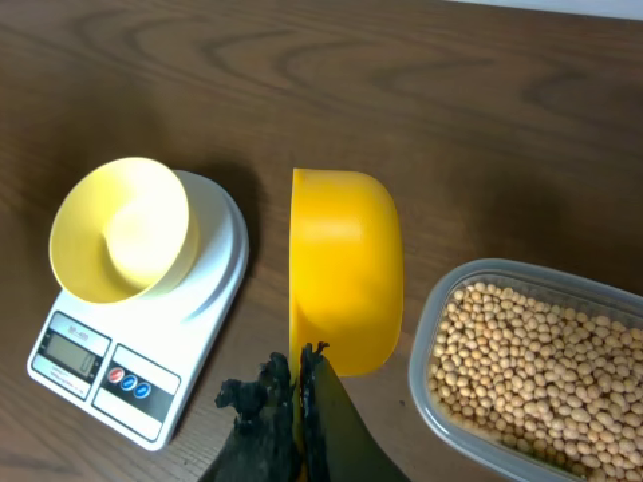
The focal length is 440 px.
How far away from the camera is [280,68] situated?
1.471 feet

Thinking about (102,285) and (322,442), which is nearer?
(322,442)

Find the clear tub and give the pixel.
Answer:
[429,334]

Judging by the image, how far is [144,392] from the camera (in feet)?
1.101

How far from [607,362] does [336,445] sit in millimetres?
271

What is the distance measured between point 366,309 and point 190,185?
0.960 feet

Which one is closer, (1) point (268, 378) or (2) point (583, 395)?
(1) point (268, 378)

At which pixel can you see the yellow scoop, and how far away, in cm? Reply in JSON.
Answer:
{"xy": [347, 268], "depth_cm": 11.3}

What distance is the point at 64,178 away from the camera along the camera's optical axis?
442mm

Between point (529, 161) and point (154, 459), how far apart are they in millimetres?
394

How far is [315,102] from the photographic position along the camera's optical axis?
428mm

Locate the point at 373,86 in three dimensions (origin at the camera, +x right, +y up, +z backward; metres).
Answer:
(0.049, 0.150, -0.425)

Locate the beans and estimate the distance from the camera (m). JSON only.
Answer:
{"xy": [561, 368], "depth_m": 0.270}

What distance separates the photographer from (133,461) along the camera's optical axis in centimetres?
33.8

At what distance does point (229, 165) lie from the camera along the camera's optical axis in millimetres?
418

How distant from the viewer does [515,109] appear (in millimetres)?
398

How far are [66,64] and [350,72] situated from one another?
0.348 meters

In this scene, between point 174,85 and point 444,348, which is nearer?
point 444,348

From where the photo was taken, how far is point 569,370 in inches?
10.73

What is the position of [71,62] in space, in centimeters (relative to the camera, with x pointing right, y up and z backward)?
(-30.5, 21.8, -50.0)
